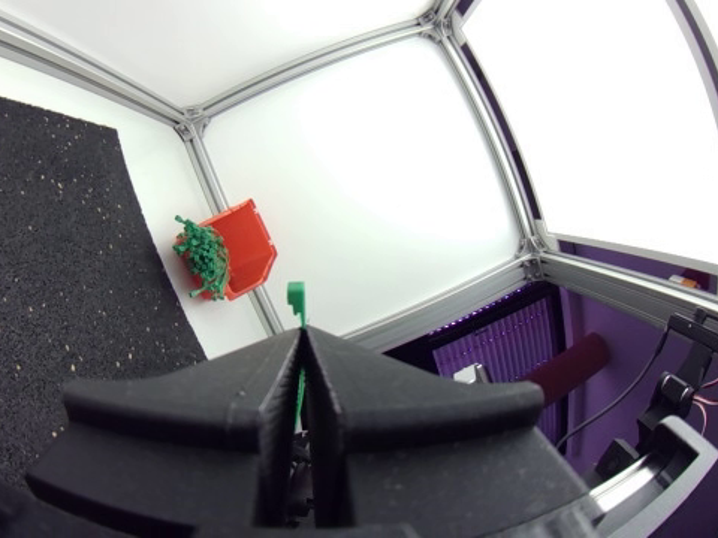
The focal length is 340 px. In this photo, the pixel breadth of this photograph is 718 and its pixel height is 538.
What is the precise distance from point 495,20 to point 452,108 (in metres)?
0.29

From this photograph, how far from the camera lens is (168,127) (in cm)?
66.8

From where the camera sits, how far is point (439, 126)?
83.1 cm

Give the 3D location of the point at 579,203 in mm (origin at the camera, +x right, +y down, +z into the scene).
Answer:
(507, -132, 641)

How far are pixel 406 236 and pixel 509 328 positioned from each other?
92.89 inches

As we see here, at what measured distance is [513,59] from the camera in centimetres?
60.0

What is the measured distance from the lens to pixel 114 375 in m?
0.27

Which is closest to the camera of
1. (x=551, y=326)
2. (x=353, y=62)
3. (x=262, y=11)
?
(x=262, y=11)

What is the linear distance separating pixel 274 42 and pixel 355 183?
401 millimetres

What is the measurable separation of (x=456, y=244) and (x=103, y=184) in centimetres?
81.6

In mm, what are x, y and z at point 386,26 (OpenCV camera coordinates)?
(102, -640, 737)

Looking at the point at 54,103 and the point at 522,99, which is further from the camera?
the point at 522,99

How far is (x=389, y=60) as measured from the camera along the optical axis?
787mm

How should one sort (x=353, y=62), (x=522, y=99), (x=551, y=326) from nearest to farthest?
1. (x=522, y=99)
2. (x=353, y=62)
3. (x=551, y=326)

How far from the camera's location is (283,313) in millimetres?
895

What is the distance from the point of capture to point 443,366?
2834 mm

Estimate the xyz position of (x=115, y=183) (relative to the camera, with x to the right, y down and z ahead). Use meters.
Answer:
(-0.346, -0.121, 0.384)

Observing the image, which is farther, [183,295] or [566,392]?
[566,392]

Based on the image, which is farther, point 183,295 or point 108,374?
point 183,295

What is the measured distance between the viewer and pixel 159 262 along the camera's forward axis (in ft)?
1.46

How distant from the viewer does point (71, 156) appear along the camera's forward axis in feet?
0.95

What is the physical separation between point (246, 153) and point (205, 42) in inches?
13.43

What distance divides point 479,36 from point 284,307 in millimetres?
871
